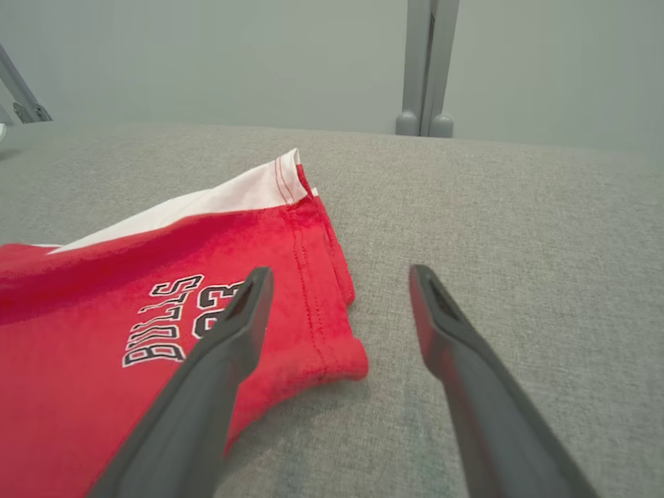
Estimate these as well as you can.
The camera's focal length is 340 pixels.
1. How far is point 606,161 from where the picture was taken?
Point 606,161 sits about 27.9 cm away.
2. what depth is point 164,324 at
Maybe 16.1 cm.
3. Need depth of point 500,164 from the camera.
I'd estimate 27.8 cm.
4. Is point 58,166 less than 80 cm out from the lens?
yes
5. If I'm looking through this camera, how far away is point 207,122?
Somewhere near 77.8 cm.
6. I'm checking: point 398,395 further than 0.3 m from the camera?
no
